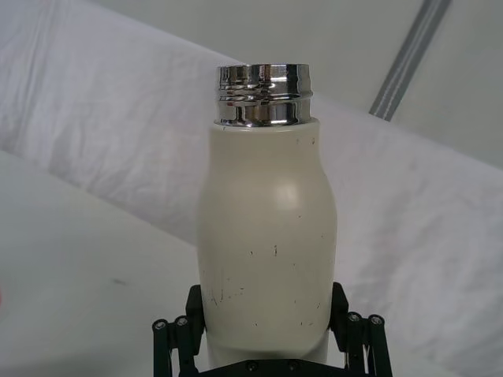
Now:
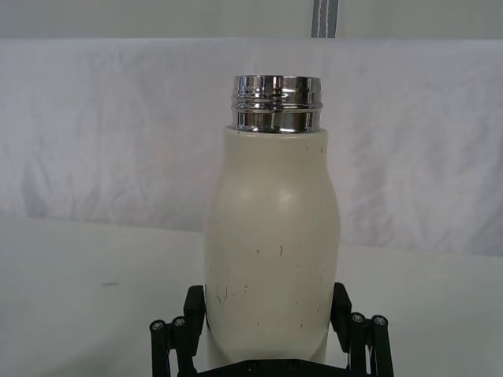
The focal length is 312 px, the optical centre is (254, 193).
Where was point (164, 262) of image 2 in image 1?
[172, 274]
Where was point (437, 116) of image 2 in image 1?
[465, 231]
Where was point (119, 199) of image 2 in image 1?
[143, 189]
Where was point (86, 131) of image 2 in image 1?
[138, 116]
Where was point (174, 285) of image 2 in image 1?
[179, 304]
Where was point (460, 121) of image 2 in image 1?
[484, 243]
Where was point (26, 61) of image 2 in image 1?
[110, 33]
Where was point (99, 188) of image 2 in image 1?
[128, 173]
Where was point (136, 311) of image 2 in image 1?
[140, 322]
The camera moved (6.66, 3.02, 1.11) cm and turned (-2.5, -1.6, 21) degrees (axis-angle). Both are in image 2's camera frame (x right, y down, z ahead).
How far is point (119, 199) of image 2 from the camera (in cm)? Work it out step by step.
In image 1: (143, 189)
Lens distortion: small
With the camera's turn undone = (143, 189) rotated by (2.5, 1.6, -21) degrees = (156, 214)
Shift in x = 156 - 119 = 37 px
Pixels from centre = 156 - 254 = -98 px
Depth = (focal length * move right - pixels from centre * move ahead) / shift = (312 * 6.66 - (-98) * 1.11) / 37 = (2077.92 - (-108.78)) / 37 = 2186.7 / 37 = 59.1 cm
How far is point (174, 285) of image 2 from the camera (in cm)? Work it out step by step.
In image 1: (179, 304)
Lens distortion: small
With the camera's turn undone = (179, 304) rotated by (2.5, 1.6, -21) degrees = (230, 306)
Shift in x = 230 - 174 = 56 px
Pixels from centre = 230 - 254 = -24 px
Depth = (focal length * move right - pixels from centre * move ahead) / shift = (312 * 6.66 - (-24) * 1.11) / 56 = (2077.92 - (-26.64)) / 56 = 2104.56 / 56 = 37.6 cm
